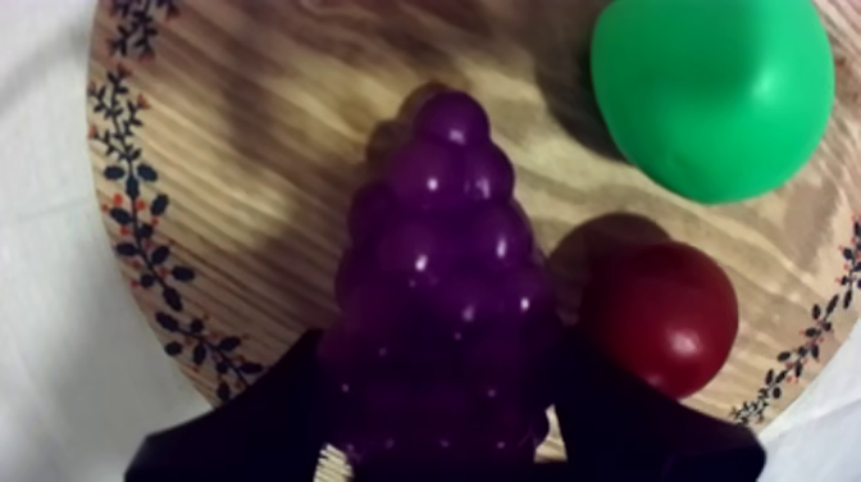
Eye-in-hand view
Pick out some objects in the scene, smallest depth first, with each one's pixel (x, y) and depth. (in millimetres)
green plastic fruit: [715, 100]; 86 mm
red plastic ball: [666, 313]; 119 mm
round wooden board: [231, 144]; 138 mm

